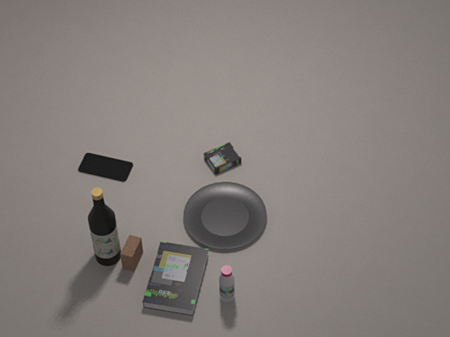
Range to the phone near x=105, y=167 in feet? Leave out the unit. 10.2
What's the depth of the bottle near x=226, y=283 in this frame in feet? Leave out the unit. 8.9
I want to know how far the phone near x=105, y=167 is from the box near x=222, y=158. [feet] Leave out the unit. 1.2
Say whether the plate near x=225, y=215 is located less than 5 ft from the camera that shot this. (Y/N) N.
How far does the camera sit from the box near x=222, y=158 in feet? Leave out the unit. 10.1
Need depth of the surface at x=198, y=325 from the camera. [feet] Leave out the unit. 9.0
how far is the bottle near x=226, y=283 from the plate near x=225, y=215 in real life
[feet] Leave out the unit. 1.0
